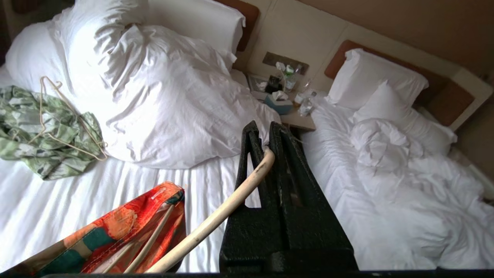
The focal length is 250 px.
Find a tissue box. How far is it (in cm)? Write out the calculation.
Location: (287, 105)
Opposite edges: (264, 101), (291, 109)
Span in pixels = √((291 − 264)² + (109 − 101)²) = 28 px
Physical span ≈ 18.8 cm
Distance from the camera = focal length × physical span ÷ span in pixels = 250 × 18.8 ÷ 28 = 167.9 cm
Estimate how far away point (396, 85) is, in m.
1.860
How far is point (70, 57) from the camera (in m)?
0.874
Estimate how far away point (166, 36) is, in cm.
106.2
